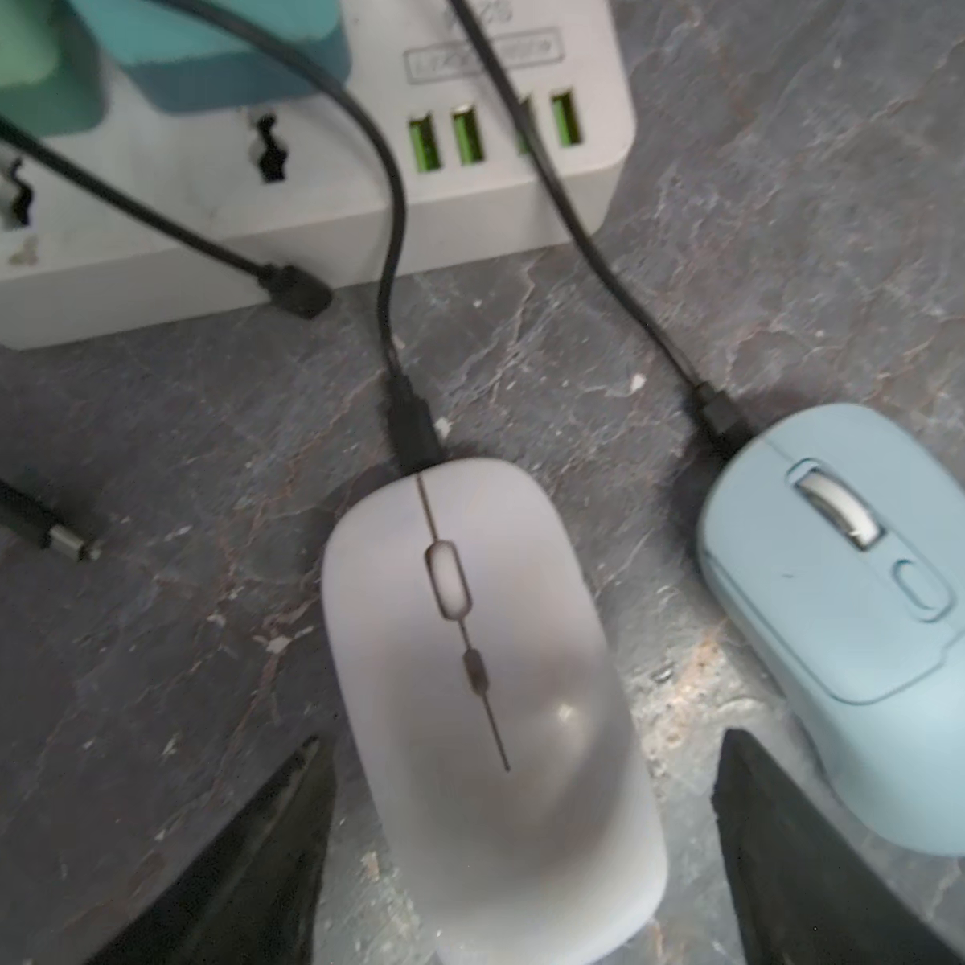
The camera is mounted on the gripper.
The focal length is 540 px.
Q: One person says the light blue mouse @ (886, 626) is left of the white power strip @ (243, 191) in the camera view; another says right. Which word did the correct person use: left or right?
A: right
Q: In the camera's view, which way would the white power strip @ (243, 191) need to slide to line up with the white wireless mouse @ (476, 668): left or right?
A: right
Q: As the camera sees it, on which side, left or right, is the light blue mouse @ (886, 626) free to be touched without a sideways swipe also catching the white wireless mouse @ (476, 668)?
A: right
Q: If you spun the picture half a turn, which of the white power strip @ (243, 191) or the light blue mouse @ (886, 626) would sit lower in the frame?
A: the white power strip
